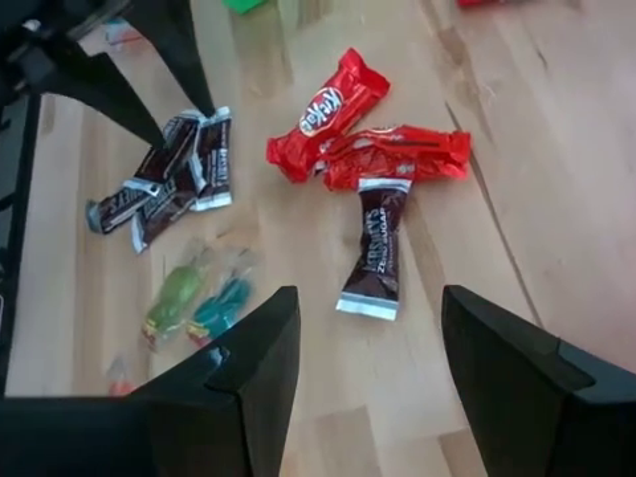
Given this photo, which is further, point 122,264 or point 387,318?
point 122,264

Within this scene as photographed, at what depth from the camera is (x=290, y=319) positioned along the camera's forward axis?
0.284 ft

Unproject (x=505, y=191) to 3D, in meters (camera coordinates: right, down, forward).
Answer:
(0.095, -0.024, 0.213)

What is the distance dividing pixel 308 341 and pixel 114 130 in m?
0.267

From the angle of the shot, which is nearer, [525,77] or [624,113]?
[624,113]

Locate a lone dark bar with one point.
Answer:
(376, 245)

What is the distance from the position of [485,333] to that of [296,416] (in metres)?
0.167

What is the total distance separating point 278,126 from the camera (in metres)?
0.295

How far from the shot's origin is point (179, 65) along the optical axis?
259 mm

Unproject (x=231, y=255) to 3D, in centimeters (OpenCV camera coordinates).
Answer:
(-5.4, 1.0, 27.6)

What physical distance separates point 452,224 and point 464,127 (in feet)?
0.188

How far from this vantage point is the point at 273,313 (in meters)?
0.087

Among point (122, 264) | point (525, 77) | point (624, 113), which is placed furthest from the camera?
point (122, 264)

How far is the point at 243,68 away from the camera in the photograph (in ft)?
1.088

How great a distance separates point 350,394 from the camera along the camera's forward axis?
0.707ft

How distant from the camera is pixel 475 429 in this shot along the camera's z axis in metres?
0.087

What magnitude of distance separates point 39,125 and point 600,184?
0.481m

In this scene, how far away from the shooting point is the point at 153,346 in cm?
27.8
